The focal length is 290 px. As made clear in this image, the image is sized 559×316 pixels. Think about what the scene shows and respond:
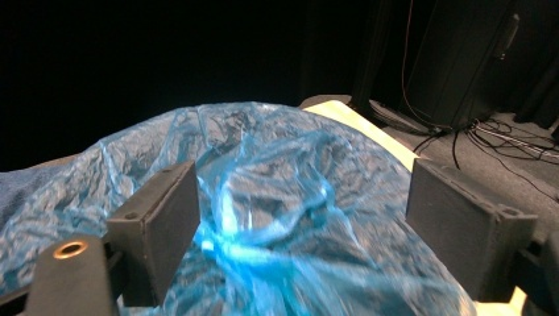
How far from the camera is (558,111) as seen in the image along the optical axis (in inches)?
69.41

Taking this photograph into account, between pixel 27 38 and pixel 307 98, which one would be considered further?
pixel 307 98

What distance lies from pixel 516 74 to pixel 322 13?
1.224m

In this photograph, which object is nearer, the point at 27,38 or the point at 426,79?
the point at 27,38

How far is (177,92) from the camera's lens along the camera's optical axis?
135.8 cm

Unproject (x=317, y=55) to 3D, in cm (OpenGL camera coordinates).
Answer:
(22.7, 60.7, -167.7)

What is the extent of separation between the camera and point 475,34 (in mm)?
1368

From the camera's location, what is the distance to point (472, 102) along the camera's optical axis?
1.594m

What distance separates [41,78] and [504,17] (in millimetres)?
1922

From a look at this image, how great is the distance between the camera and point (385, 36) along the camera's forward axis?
1.561 meters

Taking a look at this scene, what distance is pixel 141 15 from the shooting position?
3.577ft

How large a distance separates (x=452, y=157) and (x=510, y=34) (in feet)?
2.133

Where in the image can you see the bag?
(264, 217)

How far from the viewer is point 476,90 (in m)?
1.525

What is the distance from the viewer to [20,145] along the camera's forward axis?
3.697ft

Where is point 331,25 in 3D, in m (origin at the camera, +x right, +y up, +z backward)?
(0.296, 0.743, -1.584)

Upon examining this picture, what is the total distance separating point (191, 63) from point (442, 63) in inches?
51.10

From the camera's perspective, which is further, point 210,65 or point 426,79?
point 426,79
